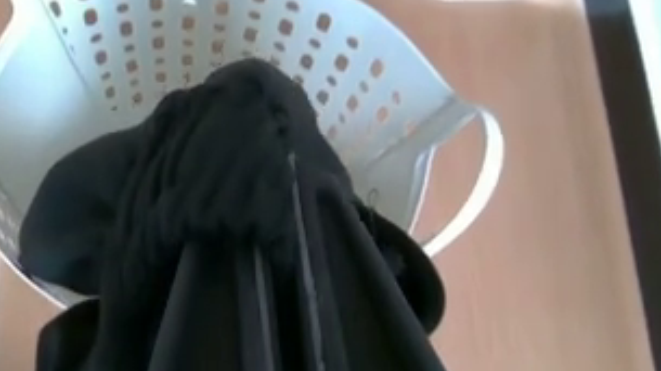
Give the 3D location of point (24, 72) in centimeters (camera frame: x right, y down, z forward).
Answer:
(-28.9, -10.7, 63.8)

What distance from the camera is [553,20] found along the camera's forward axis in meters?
1.118

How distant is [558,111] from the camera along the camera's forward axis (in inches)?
41.57

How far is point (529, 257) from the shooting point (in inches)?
37.76

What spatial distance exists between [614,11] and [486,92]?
0.719ft

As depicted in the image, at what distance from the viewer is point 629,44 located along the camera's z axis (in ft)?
3.456

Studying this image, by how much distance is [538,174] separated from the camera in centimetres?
101.2

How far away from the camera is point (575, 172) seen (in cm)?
102.6

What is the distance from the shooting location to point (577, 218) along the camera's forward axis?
3.275ft

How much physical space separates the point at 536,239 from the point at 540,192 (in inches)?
2.75

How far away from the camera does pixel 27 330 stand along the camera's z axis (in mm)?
784

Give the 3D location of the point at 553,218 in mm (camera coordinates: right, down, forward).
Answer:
(290, 45, 991)

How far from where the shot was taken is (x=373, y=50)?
70.4cm

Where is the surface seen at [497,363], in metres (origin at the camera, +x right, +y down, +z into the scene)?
(0.199, 0.217, 0.890)
